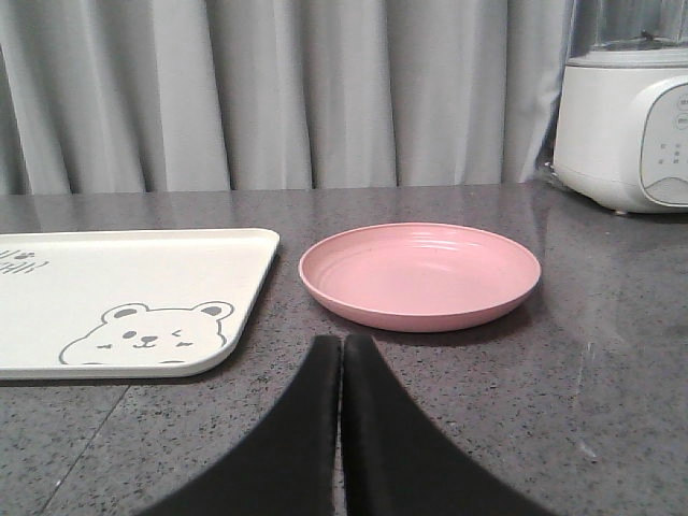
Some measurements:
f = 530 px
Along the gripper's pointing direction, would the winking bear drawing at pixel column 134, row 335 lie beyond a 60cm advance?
No.
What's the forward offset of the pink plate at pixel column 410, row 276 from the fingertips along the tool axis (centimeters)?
Approx. 32.9cm.
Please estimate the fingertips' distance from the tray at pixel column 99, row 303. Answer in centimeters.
Approx. 39.3cm.
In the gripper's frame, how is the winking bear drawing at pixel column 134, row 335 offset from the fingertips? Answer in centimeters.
15.3cm left, 13.8cm down and 24.6cm forward.
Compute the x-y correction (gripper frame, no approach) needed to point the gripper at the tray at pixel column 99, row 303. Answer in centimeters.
20.4cm left and 14.1cm down.
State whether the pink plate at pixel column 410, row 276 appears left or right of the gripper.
Right.
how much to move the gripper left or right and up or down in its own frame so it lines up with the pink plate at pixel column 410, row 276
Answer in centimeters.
6.3cm right and 12.9cm down.
